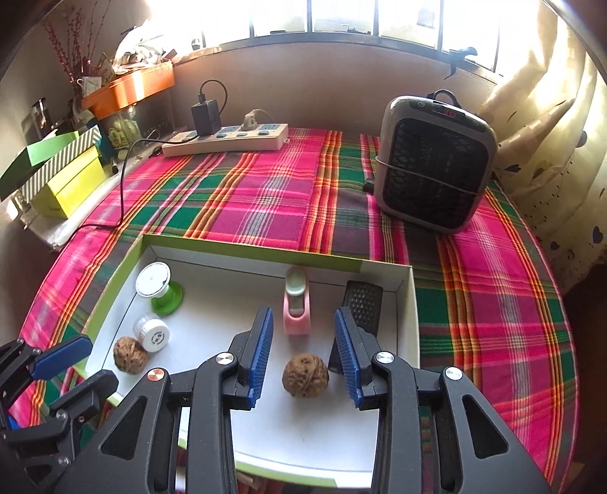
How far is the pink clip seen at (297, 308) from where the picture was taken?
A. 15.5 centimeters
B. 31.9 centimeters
A
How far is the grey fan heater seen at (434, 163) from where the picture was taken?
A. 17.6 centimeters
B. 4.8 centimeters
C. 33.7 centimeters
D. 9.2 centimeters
A
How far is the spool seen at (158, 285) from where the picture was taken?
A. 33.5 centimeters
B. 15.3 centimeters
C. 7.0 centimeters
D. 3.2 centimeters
B
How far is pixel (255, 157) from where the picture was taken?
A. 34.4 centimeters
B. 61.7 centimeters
A
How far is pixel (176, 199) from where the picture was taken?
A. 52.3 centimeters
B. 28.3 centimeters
B
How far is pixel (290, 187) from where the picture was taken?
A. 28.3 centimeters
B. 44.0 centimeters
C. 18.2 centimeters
A
